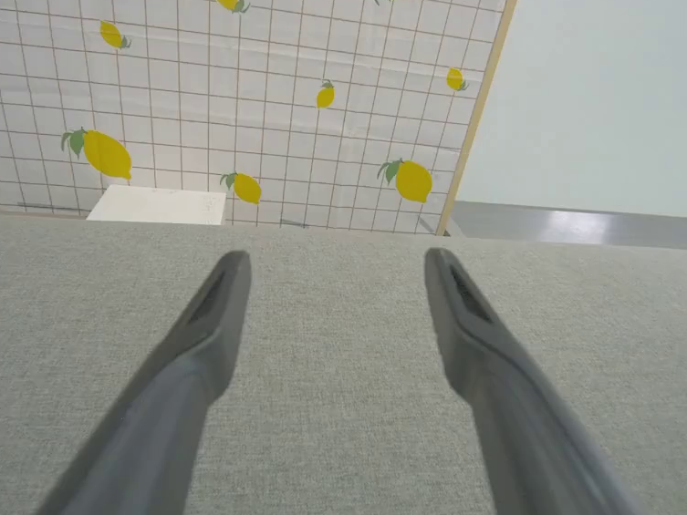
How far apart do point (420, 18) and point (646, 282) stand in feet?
1.867

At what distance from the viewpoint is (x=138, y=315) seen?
0.883 feet

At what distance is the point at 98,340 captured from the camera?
0.811 feet

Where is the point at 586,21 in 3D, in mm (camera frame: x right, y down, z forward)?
(533, -522, 974)

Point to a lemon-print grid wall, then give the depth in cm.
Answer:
[150,85], 74.7 cm

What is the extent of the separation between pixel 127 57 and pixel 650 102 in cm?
119.6

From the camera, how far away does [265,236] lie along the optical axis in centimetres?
38.0

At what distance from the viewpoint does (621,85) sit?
1.076m

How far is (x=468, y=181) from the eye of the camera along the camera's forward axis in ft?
3.826

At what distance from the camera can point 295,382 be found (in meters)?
0.246

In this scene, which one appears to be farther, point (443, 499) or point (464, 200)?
point (464, 200)

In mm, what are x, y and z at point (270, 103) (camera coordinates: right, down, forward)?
(-135, -283, 798)

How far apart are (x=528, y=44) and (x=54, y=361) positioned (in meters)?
1.080

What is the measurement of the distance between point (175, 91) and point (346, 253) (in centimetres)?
56.9

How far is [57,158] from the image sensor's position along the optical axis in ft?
2.609

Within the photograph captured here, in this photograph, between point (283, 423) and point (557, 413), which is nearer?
point (557, 413)

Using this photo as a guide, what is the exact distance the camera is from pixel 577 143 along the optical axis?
1149 mm
